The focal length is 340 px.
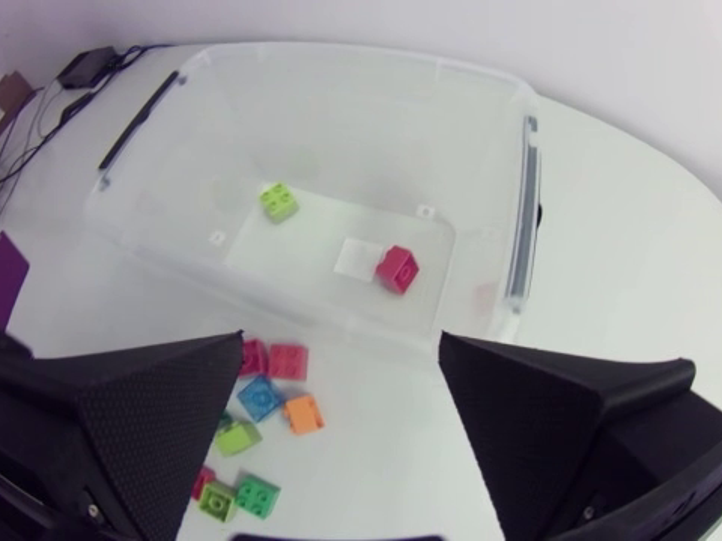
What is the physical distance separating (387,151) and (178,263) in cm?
19.6

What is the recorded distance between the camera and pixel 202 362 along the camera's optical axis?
0.252 ft

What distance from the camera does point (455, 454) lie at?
0.868 ft

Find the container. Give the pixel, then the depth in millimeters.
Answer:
[527, 166], 175 millimeters

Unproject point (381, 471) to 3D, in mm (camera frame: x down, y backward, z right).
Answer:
(178, -265, 19)

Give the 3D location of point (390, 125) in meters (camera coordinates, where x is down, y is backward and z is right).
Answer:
(-0.115, -0.254, 0.024)

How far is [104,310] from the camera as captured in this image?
0.344m

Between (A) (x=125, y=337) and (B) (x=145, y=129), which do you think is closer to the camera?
(B) (x=145, y=129)

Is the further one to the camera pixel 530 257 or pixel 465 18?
pixel 465 18

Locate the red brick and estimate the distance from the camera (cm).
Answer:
[399,269], 29.5 cm

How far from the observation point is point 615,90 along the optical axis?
13.48 inches

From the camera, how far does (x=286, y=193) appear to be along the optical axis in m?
0.348

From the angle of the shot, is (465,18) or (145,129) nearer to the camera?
(145,129)

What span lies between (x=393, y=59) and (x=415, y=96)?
33 millimetres

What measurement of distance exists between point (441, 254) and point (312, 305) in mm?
218

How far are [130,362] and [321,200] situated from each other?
329 mm

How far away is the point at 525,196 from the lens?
0.557ft

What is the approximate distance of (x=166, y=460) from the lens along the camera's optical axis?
0.188ft

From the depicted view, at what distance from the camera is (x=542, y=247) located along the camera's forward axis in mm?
326
